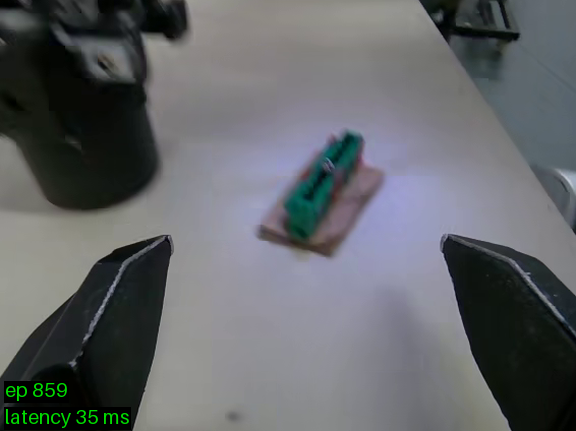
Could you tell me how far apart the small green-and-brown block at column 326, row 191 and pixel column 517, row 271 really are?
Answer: 7.3 centimeters
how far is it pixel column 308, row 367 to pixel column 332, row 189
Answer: 6.4 centimeters
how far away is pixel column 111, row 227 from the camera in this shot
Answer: 13.6 centimeters
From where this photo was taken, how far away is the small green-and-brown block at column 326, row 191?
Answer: 13.8 centimeters
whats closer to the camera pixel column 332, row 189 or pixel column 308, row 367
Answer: pixel column 308, row 367
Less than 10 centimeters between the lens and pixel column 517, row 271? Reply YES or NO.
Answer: YES
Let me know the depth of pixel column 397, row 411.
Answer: 8.9 centimeters
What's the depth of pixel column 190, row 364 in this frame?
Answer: 9.9 centimeters
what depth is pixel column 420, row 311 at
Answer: 10.8 centimeters
